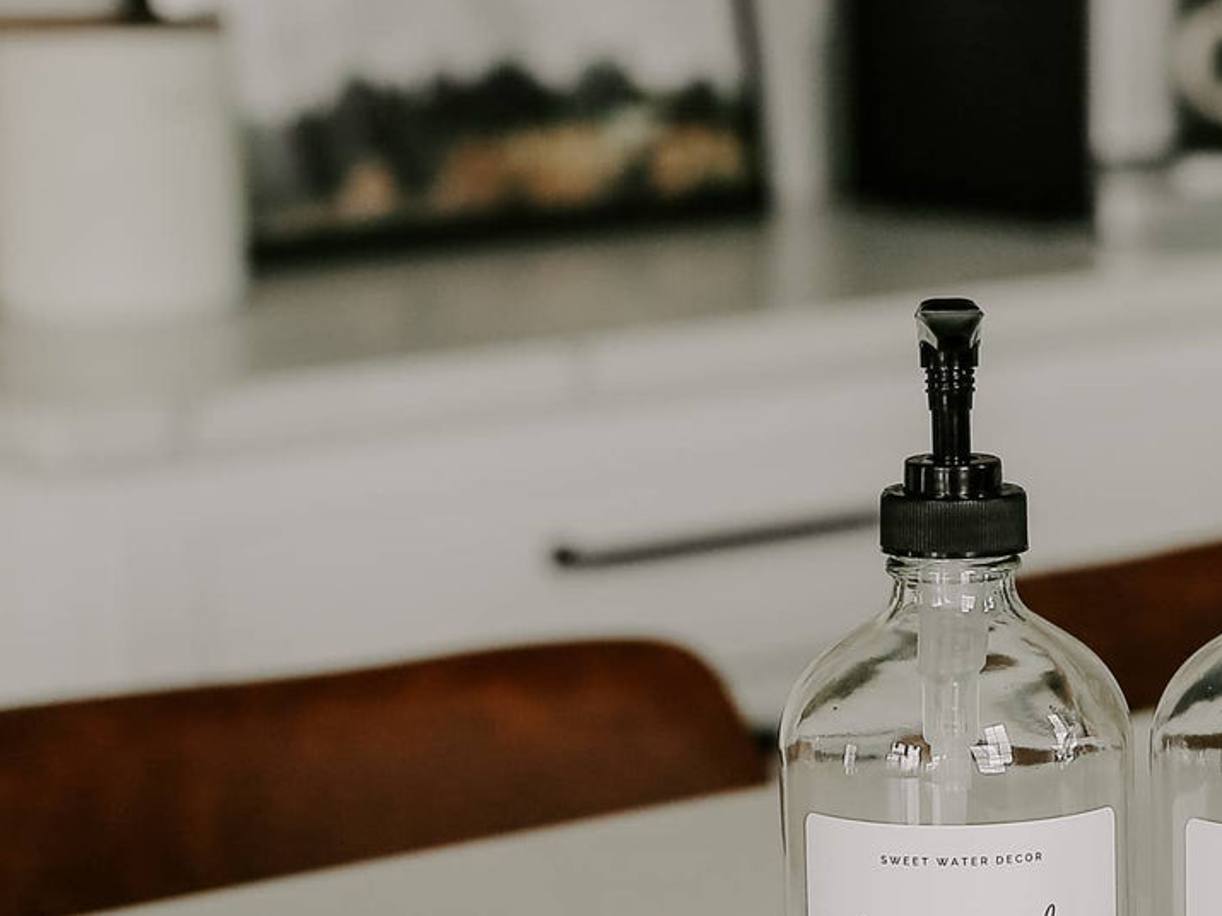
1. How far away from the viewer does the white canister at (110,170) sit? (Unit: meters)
roughly 2.589m
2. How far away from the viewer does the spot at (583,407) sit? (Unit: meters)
roughly 2.532m
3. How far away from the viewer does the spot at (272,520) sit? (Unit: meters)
roughly 2.413m
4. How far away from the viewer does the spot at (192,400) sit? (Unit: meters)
roughly 2.347m
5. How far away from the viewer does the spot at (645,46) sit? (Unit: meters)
roughly 3.046m
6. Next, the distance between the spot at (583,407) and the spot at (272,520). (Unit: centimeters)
roughly 18.9cm
